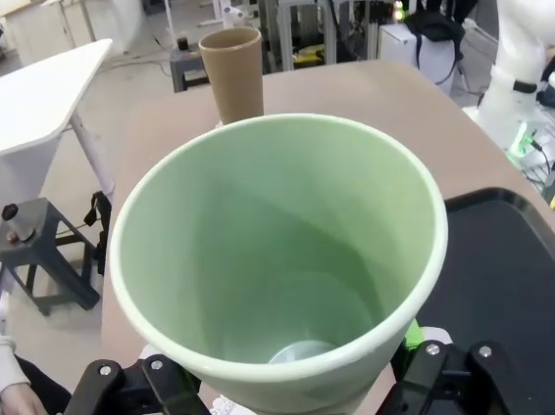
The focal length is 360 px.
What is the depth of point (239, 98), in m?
0.489
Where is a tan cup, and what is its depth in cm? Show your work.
Position in the image: (233, 72)
Endpoints: (209, 80), (261, 67)
Apparent span = sqrt((261 - 209)**2 + (80 - 67)**2) = 54 px
True span ~ 7.5 cm
Distance from the camera = focal length * true span / apparent span = 360 * 7.5 / 54 = 50.0 cm
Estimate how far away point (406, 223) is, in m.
0.102
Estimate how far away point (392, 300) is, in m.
0.121
